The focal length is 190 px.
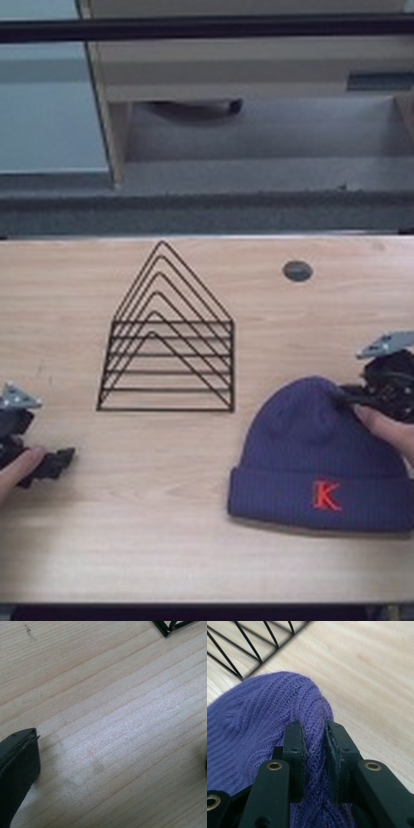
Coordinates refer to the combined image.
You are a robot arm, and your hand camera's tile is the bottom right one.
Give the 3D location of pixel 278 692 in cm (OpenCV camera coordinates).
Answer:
(-2.4, -2.4, 13.9)

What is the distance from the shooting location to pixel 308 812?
3.52 inches

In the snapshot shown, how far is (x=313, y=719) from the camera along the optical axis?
0.11 m

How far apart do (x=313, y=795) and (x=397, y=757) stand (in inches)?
4.96

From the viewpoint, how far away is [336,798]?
8.0 cm

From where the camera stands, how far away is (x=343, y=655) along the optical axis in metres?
0.24

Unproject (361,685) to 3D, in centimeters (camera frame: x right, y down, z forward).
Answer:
(5.8, -4.5, 21.9)

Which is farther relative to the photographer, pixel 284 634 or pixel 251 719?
pixel 284 634

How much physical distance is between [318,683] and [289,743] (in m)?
0.15

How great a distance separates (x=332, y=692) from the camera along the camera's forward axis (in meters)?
0.22

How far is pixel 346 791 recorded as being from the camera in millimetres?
79

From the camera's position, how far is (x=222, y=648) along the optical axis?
0.815 ft

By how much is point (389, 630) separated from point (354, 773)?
244 mm

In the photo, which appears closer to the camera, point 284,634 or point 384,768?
point 384,768

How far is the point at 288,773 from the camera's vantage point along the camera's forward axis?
0.07 meters

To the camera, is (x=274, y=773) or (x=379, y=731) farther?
(x=379, y=731)

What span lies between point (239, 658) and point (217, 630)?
69 mm
